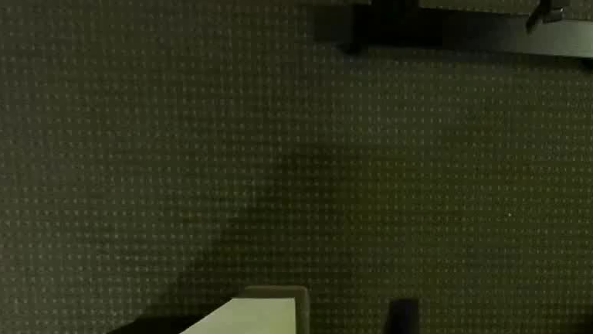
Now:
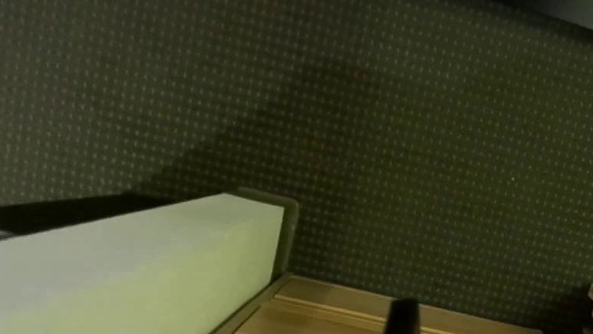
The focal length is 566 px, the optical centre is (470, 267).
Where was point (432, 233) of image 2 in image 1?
[443, 286]
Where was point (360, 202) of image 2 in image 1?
[367, 273]
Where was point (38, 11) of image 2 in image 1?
[18, 166]
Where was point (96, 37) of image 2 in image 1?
[78, 176]
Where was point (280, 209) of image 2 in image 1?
[291, 300]
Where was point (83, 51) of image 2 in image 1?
[69, 193]
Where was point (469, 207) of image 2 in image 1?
[474, 252]
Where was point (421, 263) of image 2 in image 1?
[439, 317]
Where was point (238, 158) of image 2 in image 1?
[239, 258]
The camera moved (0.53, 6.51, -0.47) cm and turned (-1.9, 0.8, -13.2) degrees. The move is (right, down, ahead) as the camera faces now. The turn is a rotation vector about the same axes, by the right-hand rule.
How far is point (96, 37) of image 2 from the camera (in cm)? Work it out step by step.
Match in image 1: (78, 176)
Lens distortion: small
With the camera's turn undone = (78, 176) rotated by (1.9, -0.8, 13.2) degrees = (97, 66)
Shift in y = 66 − 37 = 29 px
Pixels from centre = 66 − 267 = -201 px
Depth = (focal length × move down − pixels from centre × move ahead) ÷ shift = (566 × 6.51 − (-201) × (-0.47)) ÷ 29 = (3684.66 − 94.47) ÷ 29 = 3590.19 ÷ 29 = 123.8 cm
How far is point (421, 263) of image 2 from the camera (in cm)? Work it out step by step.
Match in image 1: (439, 317)
Lens distortion: small
With the camera's turn undone = (439, 317) rotated by (1.9, -0.8, 13.2) degrees = (423, 289)
Shift in y = 289 − 263 = 26 px
Pixels from centre = 289 − 267 = 22 px
Depth = (focal length × move down − pixels from centre × move ahead) ÷ shift = (566 × 6.51 − 22 × (-0.47)) ÷ 26 = (3684.66 − (-10.34)) ÷ 26 = 3695 ÷ 26 = 142.1 cm
